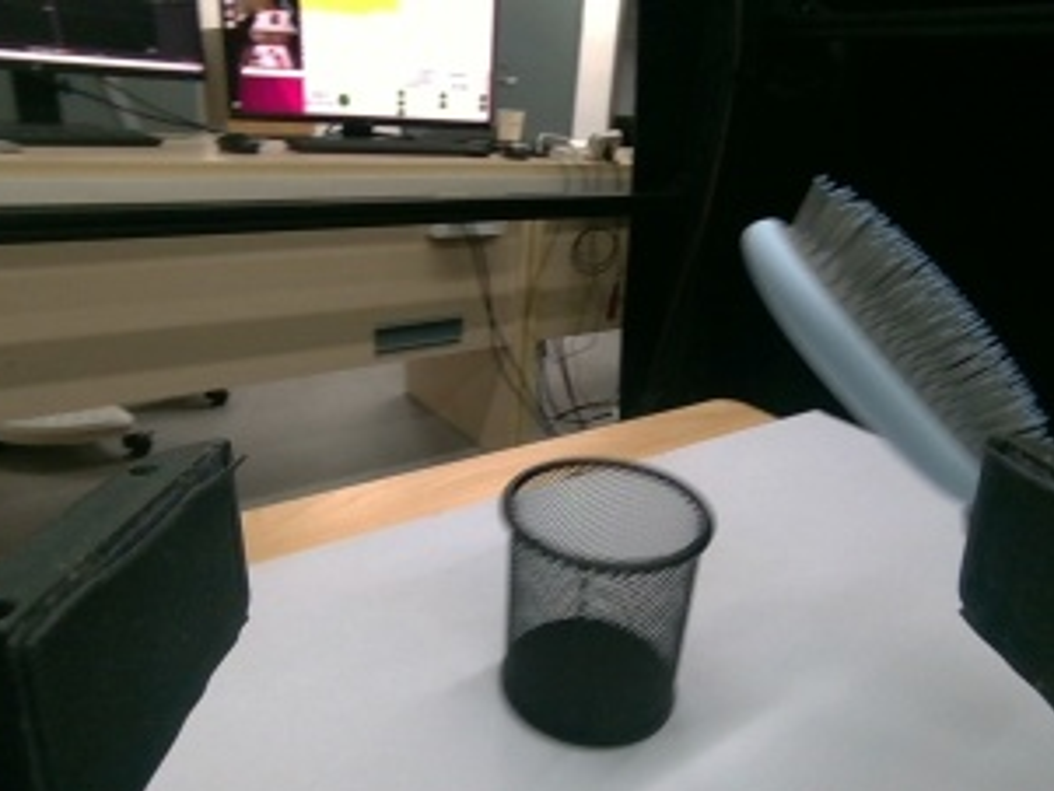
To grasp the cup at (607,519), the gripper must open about seven centimetres.
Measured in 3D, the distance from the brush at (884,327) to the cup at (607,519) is sixteen centimetres.
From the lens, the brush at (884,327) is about twenty-three centimetres away.
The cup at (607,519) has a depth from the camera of thirty-six centimetres.
